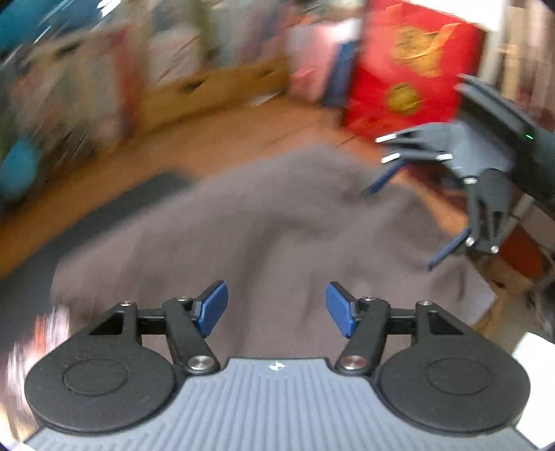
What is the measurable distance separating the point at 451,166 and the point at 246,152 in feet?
1.036

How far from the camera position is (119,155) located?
1.285 ft

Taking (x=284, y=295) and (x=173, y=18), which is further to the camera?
(x=173, y=18)

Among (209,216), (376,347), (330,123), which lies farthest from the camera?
(330,123)

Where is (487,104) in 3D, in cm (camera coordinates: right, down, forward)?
(20.2, -12.1, 17.0)

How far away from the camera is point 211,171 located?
373mm

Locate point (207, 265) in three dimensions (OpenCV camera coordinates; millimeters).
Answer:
(-70, 35, 238)

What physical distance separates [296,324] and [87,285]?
21.2 cm

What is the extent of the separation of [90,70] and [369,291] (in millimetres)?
549

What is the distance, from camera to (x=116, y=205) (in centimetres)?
30.2

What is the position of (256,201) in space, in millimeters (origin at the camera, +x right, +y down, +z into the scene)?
(-27, -31, 293)

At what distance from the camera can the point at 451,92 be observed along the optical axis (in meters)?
0.366

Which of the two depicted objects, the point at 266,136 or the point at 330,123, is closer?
the point at 266,136

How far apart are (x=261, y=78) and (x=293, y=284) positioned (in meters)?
0.580

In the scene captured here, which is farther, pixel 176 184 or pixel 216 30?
pixel 216 30

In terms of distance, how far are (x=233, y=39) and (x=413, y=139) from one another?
0.514m

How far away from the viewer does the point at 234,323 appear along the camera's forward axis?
0.206 m

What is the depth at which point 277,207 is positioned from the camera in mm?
292

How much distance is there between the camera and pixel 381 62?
1.352 feet

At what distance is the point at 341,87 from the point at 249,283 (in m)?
0.599

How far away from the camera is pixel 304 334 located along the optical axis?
0.664 ft

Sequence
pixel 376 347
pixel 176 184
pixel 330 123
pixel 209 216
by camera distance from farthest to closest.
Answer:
1. pixel 330 123
2. pixel 176 184
3. pixel 209 216
4. pixel 376 347

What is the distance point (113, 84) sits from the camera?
0.353m
